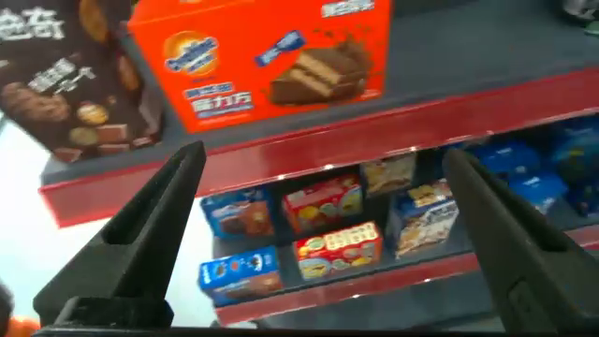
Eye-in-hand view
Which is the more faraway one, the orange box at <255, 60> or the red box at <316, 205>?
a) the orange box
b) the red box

b

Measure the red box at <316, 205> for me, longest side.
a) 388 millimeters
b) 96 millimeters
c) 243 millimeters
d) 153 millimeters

d

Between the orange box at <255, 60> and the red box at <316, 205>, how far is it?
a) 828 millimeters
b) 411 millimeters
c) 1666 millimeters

b

